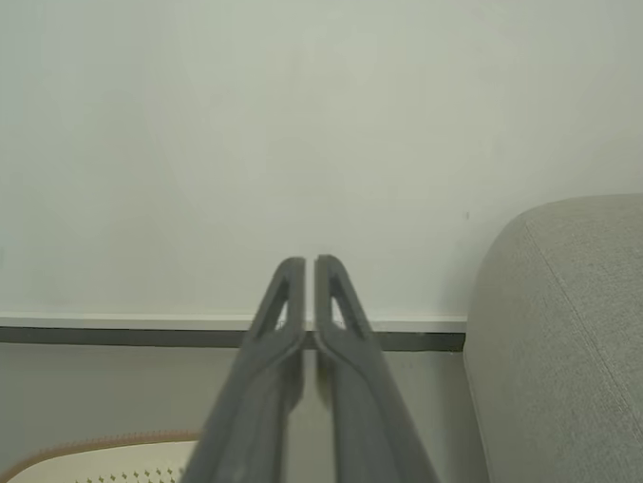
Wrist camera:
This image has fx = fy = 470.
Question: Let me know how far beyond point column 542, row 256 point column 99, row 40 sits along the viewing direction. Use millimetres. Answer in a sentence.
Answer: Seen from the camera, point column 99, row 40 lies further off than point column 542, row 256 by about 133 millimetres.

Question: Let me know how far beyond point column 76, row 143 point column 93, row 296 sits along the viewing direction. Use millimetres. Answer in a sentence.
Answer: Seen from the camera, point column 93, row 296 lies further off than point column 76, row 143 by about 144 millimetres.

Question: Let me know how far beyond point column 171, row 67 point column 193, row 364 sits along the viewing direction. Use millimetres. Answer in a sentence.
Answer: Seen from the camera, point column 193, row 364 lies further off than point column 171, row 67 by about 221 millimetres.

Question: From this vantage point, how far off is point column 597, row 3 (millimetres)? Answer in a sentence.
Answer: The photo places point column 597, row 3 at a depth of 515 millimetres.

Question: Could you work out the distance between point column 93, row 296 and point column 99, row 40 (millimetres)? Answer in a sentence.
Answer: A straight line from point column 93, row 296 to point column 99, row 40 would be 424 millimetres long.

